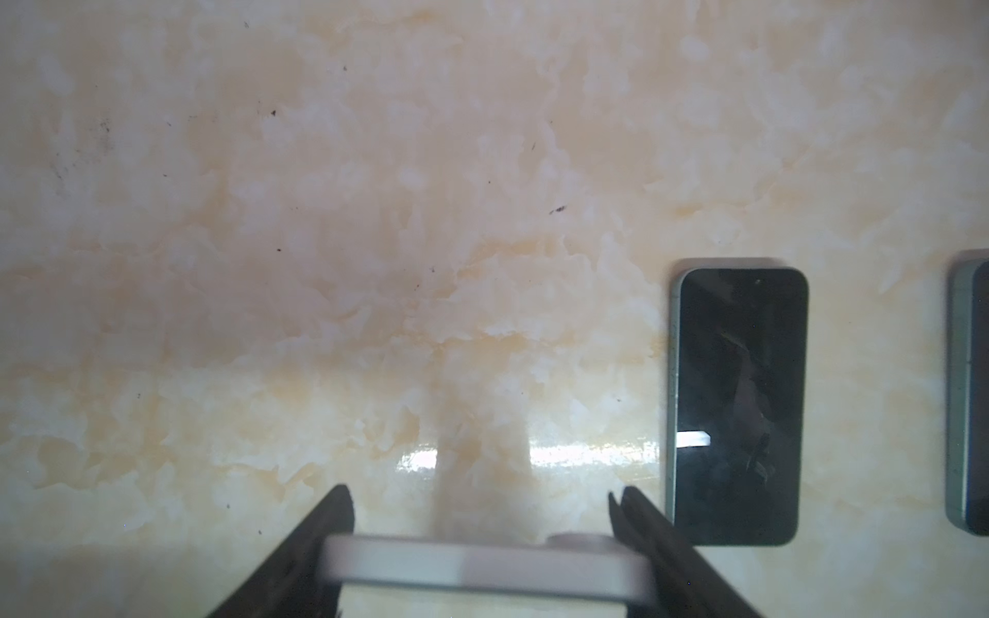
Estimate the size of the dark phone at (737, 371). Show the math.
Actual size ≈ 14.4 cm
Edges: (732, 544), (740, 268)
Size in the image = √((740 - 732)² + (544 - 268)²) = 276 px
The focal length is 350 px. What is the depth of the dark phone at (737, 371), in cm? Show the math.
Depth = focal length · actual size / size in the image = 350 · 14.4 / 276 = 18.3 cm
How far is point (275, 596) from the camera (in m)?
0.061
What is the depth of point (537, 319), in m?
0.198
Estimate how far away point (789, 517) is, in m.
0.193
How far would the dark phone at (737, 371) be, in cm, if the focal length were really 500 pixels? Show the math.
Depth = focal length · actual size / size in the image = 500 · 14.4 / 276 = 26.1 cm
